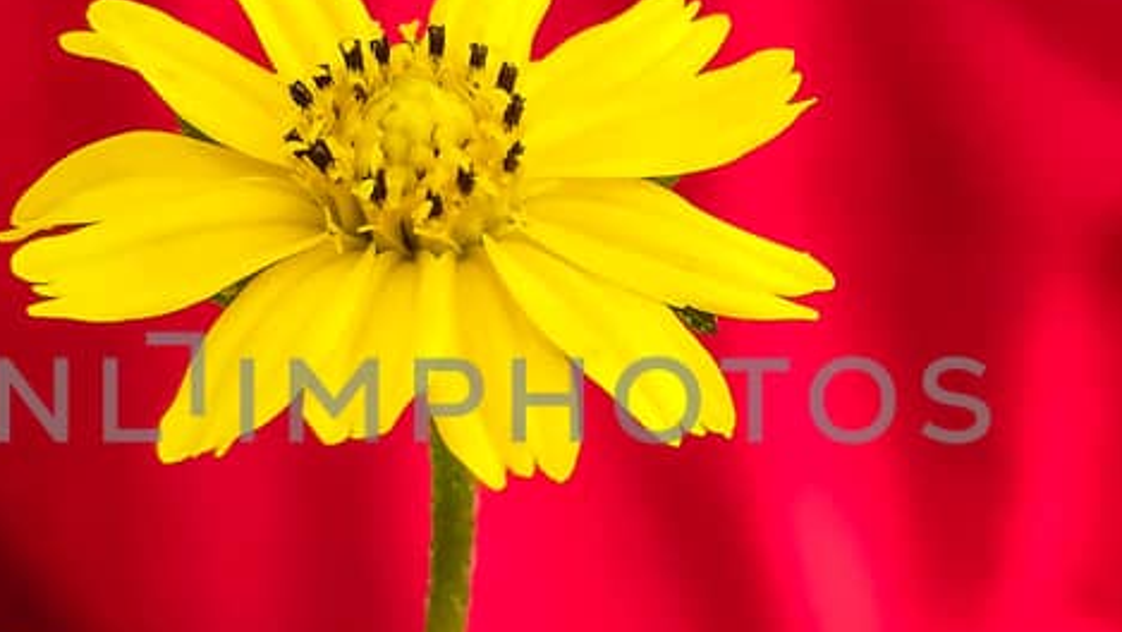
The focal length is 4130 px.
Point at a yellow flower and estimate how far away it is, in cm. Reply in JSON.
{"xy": [424, 214], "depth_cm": 24.6}
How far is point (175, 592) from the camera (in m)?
0.43
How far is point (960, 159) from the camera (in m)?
0.39
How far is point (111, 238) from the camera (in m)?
0.25
